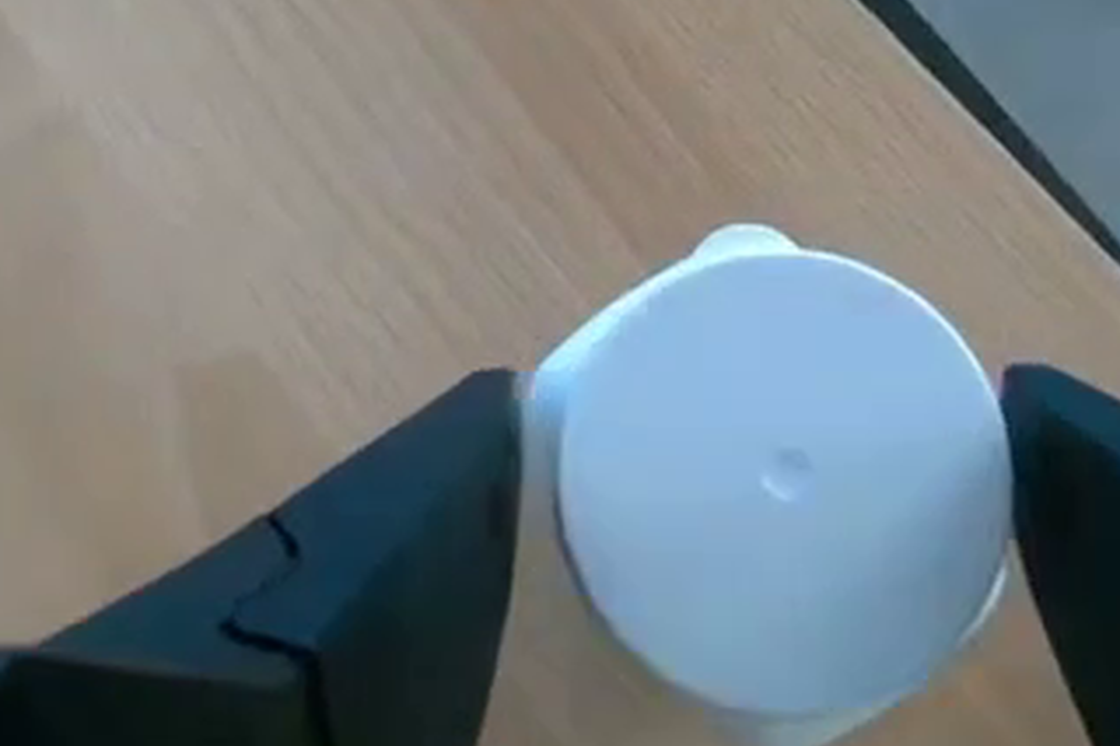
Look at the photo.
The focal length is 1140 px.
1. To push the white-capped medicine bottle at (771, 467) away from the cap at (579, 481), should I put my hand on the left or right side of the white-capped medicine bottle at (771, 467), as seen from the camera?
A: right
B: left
B: left
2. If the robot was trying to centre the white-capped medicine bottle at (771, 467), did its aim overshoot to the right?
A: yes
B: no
B: no
